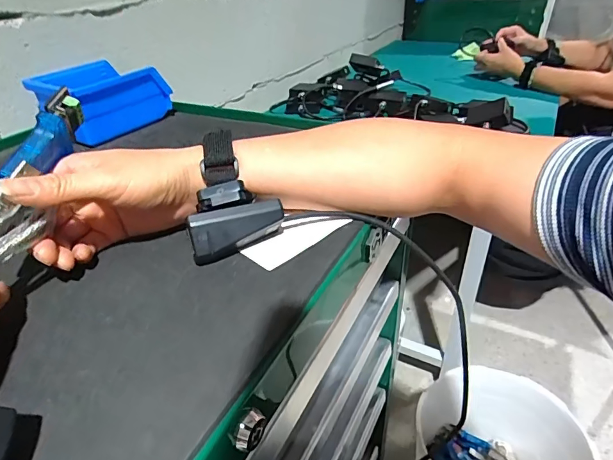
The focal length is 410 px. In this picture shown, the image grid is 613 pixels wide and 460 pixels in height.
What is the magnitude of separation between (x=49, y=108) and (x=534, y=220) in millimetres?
341

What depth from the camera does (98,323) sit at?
253 mm

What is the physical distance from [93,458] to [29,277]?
0.170 m

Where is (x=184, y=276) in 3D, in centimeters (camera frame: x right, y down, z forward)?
(-8.6, 3.3, 28.9)

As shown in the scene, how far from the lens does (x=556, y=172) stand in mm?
268

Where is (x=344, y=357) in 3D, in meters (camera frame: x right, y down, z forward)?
(0.036, 0.123, 0.402)

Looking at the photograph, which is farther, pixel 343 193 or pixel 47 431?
pixel 343 193

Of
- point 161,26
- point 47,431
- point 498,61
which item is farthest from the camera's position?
point 498,61

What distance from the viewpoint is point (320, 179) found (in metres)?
0.316

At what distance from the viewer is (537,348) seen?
1296 millimetres

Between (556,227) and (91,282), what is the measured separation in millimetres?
313

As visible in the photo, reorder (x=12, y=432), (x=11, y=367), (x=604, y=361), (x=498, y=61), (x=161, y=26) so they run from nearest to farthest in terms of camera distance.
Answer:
(x=12, y=432) < (x=11, y=367) < (x=161, y=26) < (x=498, y=61) < (x=604, y=361)

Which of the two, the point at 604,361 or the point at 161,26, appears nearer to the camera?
the point at 161,26

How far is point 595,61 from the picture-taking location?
3.934 ft

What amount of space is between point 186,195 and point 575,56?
1.280 meters

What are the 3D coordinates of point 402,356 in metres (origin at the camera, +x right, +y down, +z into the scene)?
(0.286, 0.377, 1.242)

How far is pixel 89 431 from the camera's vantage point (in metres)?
0.195

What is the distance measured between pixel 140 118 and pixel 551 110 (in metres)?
0.840

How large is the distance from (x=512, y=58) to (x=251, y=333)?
3.755ft

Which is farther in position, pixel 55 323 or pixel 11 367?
pixel 55 323

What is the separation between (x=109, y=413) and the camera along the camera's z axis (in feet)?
0.663

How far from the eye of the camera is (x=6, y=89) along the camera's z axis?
0.507 metres

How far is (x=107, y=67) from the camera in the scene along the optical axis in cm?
58.7
